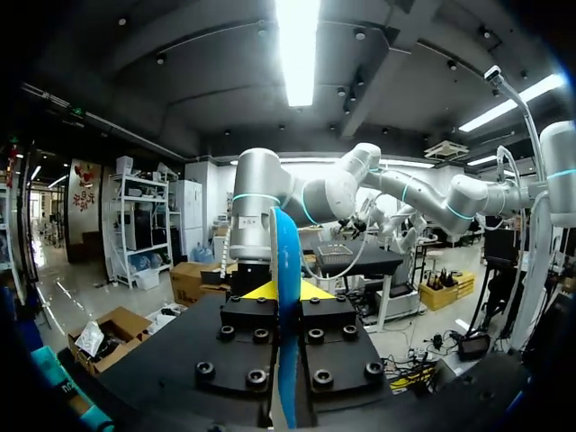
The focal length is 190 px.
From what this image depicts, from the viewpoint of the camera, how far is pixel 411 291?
154.9 centimetres

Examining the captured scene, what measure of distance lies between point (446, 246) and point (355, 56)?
5616 mm

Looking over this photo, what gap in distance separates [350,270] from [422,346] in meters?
1.036

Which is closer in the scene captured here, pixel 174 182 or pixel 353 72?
pixel 353 72

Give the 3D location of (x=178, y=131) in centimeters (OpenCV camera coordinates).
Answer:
(-258.8, -184.5, 361.2)

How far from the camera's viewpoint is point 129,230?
2.223m

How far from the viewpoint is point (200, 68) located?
2139mm

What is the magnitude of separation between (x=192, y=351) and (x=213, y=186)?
5.106m

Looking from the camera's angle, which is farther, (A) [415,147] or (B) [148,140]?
(A) [415,147]

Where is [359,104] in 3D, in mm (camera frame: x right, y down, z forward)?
(1218, -1857, 2797)

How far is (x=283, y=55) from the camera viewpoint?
1251 mm

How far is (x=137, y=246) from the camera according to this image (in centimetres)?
235.4

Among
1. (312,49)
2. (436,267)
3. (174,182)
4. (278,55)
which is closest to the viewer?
(312,49)

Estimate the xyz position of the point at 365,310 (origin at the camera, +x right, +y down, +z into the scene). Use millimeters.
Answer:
(796, 1038, 1686)

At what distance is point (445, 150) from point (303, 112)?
3786 mm

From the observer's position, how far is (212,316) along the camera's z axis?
0.616 metres

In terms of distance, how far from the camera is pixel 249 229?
0.322 metres

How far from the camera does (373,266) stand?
1.332 metres

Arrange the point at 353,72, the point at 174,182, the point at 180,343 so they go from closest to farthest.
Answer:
the point at 180,343
the point at 353,72
the point at 174,182

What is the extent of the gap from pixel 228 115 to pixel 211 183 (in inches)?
75.13

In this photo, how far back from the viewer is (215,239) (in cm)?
402.1

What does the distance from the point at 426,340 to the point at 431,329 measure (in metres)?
0.204

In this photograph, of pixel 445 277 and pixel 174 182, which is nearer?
pixel 445 277
